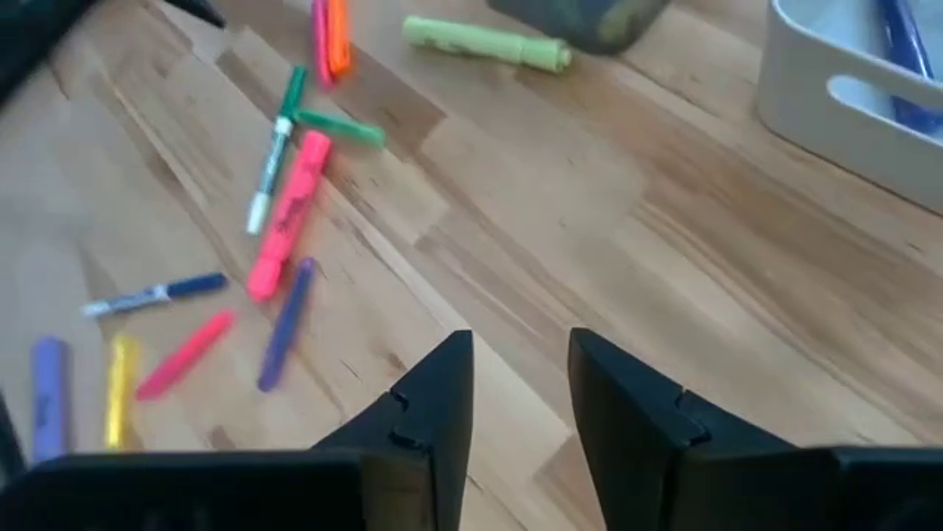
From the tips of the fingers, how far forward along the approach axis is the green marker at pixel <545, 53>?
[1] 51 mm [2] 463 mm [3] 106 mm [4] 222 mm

4

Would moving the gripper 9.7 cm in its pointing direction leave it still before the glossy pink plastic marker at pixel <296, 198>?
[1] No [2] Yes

2

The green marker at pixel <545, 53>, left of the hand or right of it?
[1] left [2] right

2

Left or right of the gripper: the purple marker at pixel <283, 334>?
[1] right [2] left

2

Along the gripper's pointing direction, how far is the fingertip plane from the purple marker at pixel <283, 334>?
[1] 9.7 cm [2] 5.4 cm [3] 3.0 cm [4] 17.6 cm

4

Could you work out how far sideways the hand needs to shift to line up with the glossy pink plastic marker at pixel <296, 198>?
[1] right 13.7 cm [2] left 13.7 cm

2

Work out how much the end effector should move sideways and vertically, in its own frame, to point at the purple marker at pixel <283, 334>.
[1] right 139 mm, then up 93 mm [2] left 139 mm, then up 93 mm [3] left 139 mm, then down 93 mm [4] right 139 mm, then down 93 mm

3

